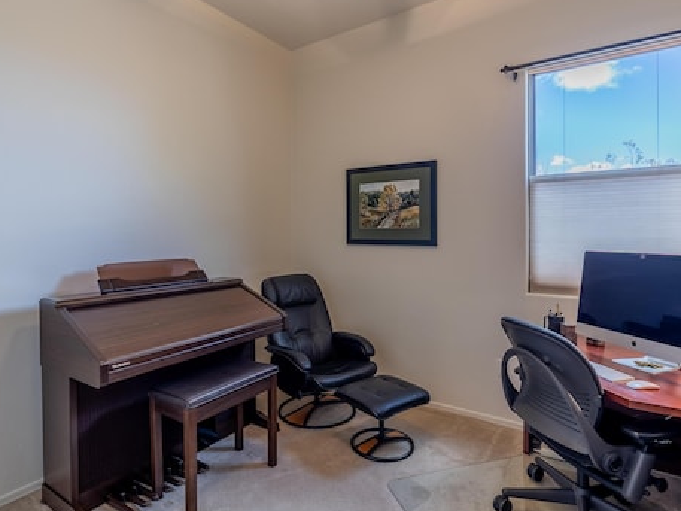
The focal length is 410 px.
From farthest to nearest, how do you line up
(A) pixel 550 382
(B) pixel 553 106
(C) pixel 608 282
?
(B) pixel 553 106
(C) pixel 608 282
(A) pixel 550 382

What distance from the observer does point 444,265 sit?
3.18m

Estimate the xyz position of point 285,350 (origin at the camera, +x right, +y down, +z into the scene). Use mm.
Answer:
(-386, 658, 2826)

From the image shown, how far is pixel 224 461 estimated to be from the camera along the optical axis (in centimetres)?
249

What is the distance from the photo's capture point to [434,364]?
3.26m

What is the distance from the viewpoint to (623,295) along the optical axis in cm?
212

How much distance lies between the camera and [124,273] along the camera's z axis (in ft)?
7.46

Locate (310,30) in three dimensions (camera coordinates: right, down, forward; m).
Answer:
(-0.26, -1.94, 3.52)

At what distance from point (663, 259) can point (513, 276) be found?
3.25 ft

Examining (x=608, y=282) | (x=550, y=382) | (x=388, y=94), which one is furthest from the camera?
(x=388, y=94)

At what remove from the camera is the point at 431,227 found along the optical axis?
3.22m

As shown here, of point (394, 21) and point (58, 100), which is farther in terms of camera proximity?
point (394, 21)

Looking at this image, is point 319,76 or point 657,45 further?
point 319,76

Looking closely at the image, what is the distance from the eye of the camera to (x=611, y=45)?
2546 mm

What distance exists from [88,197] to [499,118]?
2.72m

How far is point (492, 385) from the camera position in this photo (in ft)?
9.87

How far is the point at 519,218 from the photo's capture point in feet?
9.43

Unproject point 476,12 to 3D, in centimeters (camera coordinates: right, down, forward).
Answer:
(97, -174, 298)

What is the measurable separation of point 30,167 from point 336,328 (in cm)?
257

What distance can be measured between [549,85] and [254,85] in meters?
2.29

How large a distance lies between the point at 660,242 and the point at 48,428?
3575mm

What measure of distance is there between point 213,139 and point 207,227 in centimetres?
69

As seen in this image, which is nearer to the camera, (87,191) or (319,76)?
(87,191)
